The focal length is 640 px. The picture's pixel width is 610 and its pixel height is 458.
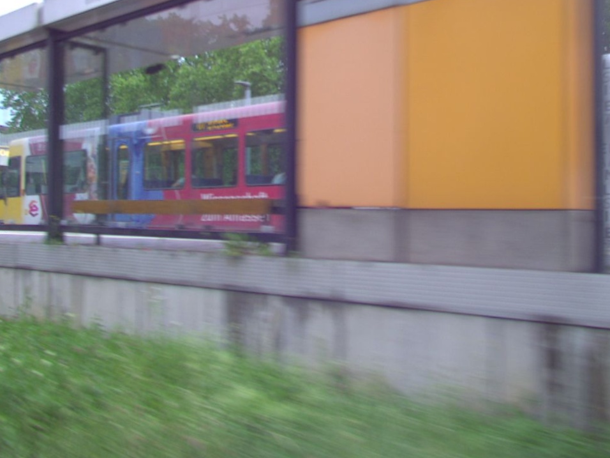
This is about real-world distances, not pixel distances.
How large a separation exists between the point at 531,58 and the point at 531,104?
0.86 ft

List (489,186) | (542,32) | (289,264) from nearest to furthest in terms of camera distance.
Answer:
(542,32), (489,186), (289,264)

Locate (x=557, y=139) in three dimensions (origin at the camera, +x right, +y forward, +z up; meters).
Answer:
(1.45, 3.59, 0.50)

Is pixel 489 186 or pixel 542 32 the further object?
pixel 489 186

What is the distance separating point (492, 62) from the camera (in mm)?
3823

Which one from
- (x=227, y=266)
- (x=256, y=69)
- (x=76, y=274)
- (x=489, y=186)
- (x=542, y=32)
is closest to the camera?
(x=542, y=32)

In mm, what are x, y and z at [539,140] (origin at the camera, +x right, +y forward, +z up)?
(1365, 3644, 499)

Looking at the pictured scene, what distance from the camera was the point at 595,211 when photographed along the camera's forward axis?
11.4ft

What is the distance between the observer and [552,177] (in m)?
3.60

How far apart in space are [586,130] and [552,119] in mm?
212

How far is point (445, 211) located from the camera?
13.3 feet

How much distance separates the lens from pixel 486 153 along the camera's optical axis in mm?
3891

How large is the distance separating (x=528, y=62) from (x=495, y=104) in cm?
30

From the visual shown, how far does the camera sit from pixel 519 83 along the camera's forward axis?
3.70 meters

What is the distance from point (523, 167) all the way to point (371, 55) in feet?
4.45

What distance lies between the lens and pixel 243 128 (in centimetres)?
1322

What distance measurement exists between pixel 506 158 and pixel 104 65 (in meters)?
7.08

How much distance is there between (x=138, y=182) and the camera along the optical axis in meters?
15.4

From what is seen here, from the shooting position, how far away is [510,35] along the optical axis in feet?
12.2

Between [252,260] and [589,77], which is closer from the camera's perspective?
[589,77]

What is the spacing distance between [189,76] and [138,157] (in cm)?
2499

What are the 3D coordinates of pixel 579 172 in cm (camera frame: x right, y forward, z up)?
(153, 351, 31)

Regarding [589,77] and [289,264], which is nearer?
[589,77]
